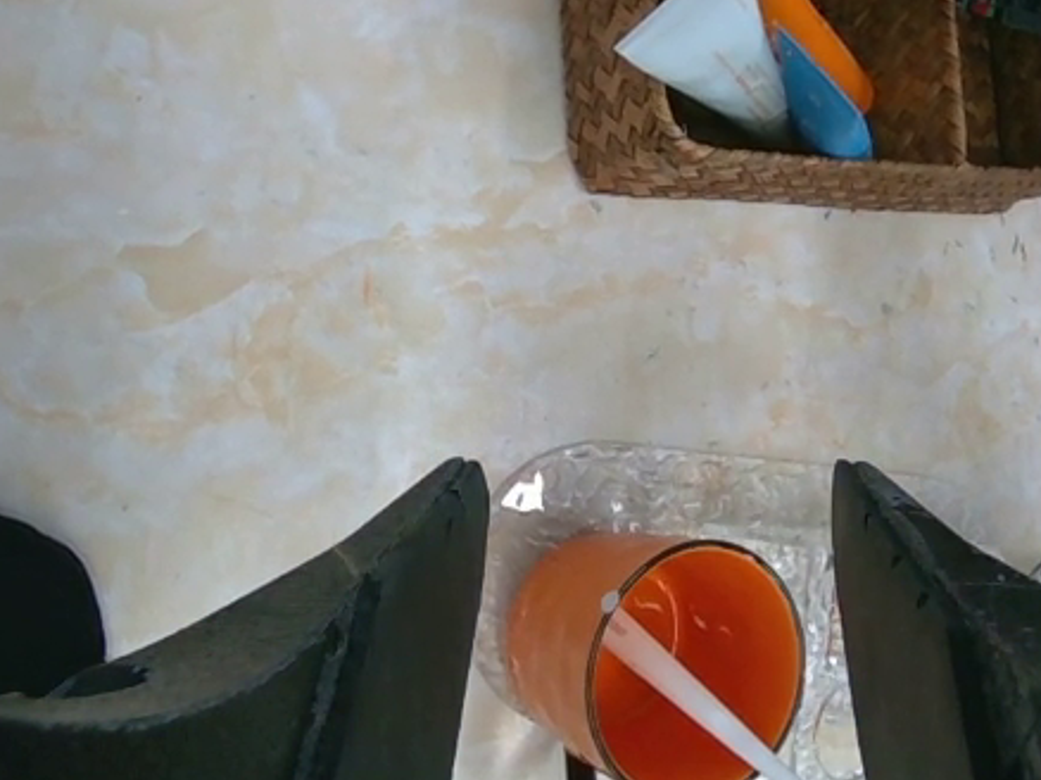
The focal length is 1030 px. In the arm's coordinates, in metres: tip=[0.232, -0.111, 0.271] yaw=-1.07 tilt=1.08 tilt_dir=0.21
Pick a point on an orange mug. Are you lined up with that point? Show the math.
Orange mug: pixel (699, 590)
Spot straight below the gripper: (315, 487)
Gap right in the picture ≈ 0.143 m
Gap up in the picture ≈ -0.039 m
Picture right, in the arm's axes = (cos(yaw), sin(yaw)) = (cos(-1.07), sin(-1.07)) = (0.480, -0.877)
Picture up, in the arm's axes = (-sin(yaw), cos(yaw)) = (0.877, 0.480)
Move = gap right * picture right + gap up * picture up = 0.143 * (0.480, -0.877) + (-0.039) * (0.877, 0.480) = (0.034, -0.144) m
New position = tip + move = (0.232, -0.111) + (0.034, -0.144) = (0.266, -0.255) m
Length of the move = sqrt(0.034^2 + (-0.144)^2) = 0.148 m
Lined up (within 0.02 m)? 0.148 >= 0.02, so no
